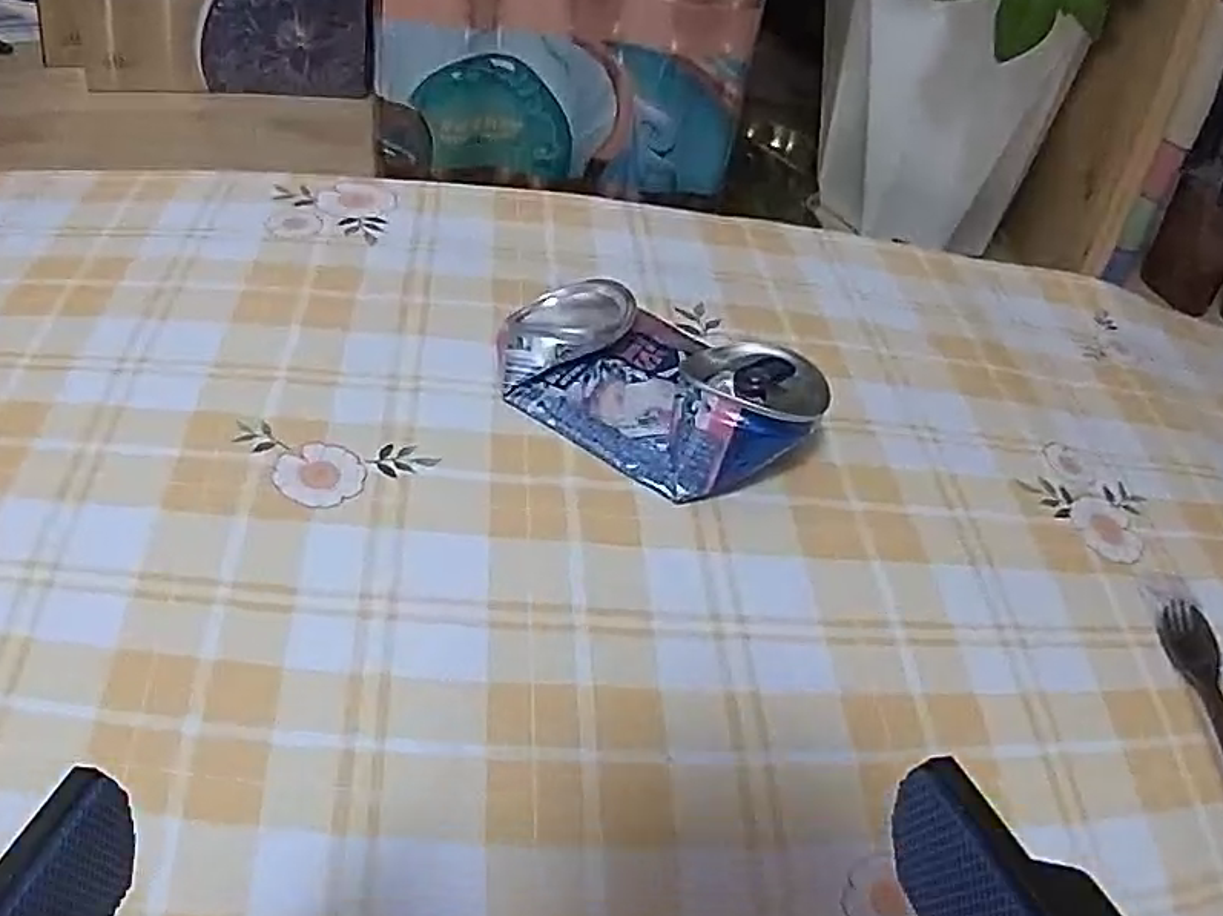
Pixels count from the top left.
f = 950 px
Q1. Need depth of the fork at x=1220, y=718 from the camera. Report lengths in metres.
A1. ~0.266m

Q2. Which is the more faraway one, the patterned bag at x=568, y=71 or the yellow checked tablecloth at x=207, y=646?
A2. the patterned bag

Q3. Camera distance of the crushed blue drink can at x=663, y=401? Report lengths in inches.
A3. ~13.2in

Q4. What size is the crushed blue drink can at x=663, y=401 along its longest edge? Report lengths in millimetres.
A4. ~118mm

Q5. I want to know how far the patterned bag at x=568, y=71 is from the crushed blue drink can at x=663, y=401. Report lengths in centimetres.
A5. ~21.3cm

